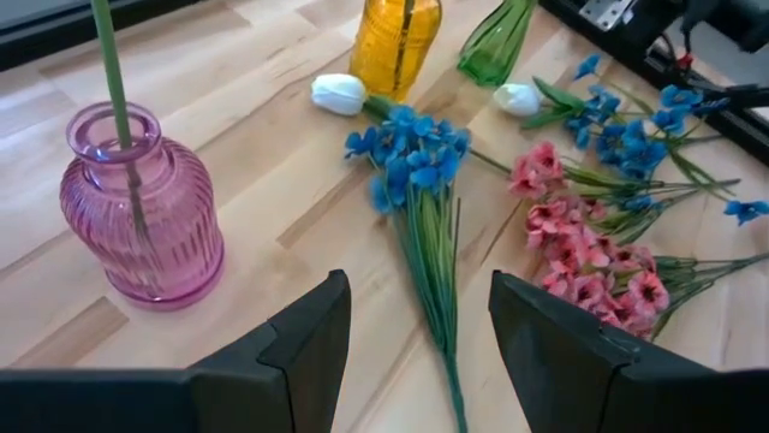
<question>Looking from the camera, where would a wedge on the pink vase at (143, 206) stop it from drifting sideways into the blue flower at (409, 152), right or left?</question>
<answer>right</answer>
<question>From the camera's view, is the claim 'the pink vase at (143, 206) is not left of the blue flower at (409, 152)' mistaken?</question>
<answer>yes</answer>
